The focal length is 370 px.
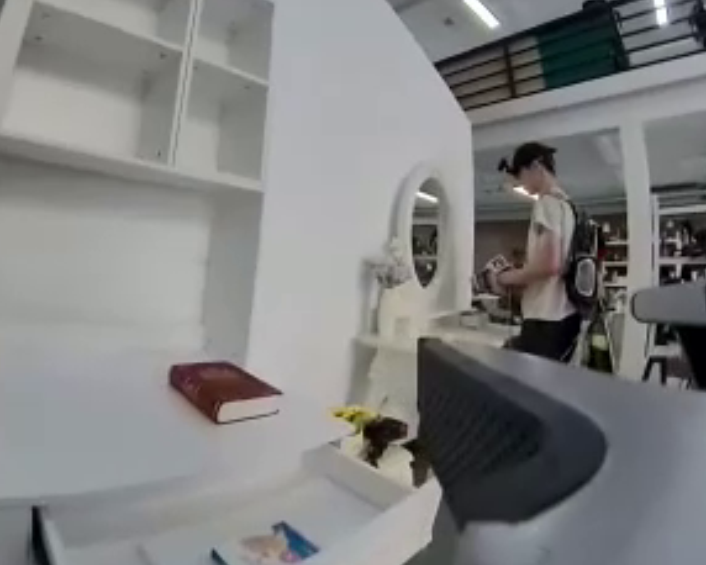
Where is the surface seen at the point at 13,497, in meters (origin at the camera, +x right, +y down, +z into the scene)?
(-0.364, 0.297, 0.322)

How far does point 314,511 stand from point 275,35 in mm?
1198

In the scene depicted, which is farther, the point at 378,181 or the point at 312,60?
the point at 378,181

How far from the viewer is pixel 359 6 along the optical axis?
161.1 centimetres

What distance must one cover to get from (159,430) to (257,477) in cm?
24.0

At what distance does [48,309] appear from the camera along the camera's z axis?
2.567 feet

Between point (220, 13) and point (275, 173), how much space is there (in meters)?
0.601

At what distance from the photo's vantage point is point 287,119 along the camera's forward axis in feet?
4.261

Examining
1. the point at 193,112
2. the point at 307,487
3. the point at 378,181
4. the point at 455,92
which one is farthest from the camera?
the point at 455,92

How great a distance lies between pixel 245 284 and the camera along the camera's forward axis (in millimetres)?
1028

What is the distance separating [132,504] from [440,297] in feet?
6.115

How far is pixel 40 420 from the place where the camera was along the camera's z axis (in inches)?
19.53

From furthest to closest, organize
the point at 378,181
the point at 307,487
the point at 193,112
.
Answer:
the point at 378,181 → the point at 193,112 → the point at 307,487

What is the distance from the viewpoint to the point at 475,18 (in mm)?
5763

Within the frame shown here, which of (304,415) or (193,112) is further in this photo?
(193,112)

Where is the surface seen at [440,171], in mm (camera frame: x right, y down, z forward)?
(498, -582, 2070)

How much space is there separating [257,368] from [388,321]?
0.627 m

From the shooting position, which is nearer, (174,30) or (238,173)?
(174,30)

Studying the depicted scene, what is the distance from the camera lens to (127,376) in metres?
0.794

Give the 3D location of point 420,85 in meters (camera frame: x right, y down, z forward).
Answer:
(0.457, -1.110, 2.062)

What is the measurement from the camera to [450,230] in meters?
2.256

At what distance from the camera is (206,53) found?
100.5cm

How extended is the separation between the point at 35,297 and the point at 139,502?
1.943 feet
